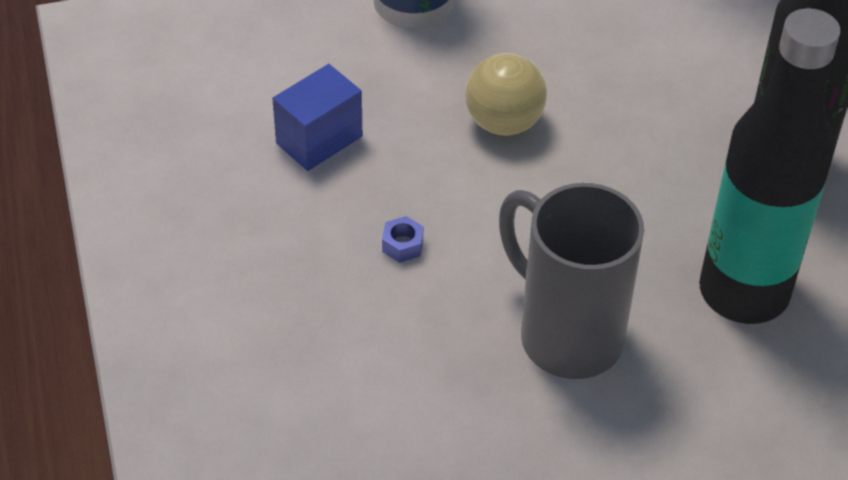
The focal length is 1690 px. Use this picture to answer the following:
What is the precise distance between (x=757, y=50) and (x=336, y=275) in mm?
370

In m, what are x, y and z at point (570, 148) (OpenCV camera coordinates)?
(0.102, -0.064, 1.180)

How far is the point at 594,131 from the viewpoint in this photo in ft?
3.905

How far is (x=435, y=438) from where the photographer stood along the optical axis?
3.368 ft

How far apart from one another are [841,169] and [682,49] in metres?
0.153

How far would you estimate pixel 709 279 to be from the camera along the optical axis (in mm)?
1079

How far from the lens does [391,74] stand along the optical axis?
1224 millimetres

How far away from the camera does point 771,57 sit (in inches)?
42.54

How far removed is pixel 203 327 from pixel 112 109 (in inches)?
8.15

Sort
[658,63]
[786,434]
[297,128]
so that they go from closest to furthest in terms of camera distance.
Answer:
[786,434], [297,128], [658,63]

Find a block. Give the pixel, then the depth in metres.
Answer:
(318,116), 1.133 metres

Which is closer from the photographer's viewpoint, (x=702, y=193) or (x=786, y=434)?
(x=786, y=434)

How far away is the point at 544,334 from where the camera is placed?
1.033m

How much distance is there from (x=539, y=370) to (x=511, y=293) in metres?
0.063

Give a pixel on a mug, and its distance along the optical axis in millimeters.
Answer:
[568,294], 992 millimeters

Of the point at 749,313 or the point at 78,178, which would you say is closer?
the point at 749,313

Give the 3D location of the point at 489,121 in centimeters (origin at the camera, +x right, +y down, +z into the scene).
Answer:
(4.5, -8.1, 115.7)

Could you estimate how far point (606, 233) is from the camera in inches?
40.82

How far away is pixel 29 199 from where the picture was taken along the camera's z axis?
7.508 feet
